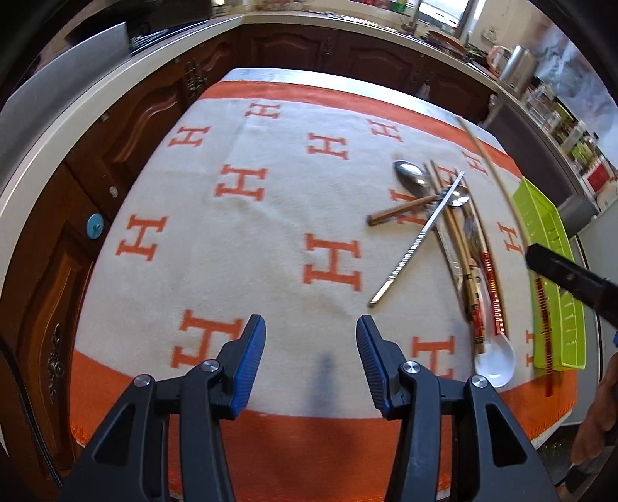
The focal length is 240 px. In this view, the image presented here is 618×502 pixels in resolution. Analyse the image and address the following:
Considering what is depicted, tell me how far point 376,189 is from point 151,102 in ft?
1.421

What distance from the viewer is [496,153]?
35.2cm

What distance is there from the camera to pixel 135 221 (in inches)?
7.15

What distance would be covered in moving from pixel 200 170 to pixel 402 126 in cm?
29.9

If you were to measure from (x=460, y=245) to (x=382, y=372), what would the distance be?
189 mm

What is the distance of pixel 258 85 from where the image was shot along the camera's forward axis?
0.315m

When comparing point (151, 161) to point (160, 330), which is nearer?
point (160, 330)

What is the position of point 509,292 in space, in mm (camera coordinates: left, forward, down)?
(-234, 200, 36)

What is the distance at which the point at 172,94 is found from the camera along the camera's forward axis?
0.355 meters

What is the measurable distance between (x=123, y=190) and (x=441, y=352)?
19.23 inches

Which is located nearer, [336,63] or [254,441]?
[254,441]

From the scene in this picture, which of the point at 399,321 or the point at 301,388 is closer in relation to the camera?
the point at 301,388

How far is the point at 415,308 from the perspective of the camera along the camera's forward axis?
0.586ft

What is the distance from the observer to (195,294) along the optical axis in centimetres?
16.3

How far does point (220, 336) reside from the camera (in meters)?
0.152

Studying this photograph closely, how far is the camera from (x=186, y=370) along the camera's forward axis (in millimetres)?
137

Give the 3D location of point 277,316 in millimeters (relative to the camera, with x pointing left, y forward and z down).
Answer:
(21, 164, 38)

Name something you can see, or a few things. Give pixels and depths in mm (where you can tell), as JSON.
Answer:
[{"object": "twisted metal rod", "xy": [417, 239], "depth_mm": 207}, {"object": "cloth", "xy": [270, 216], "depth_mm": 200}, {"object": "metal spoon", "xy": [409, 173], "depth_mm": 240}, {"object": "white spoon", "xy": [496, 365], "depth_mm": 145}, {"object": "green tray", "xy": [556, 247]}, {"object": "pale countertop", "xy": [58, 135]}]
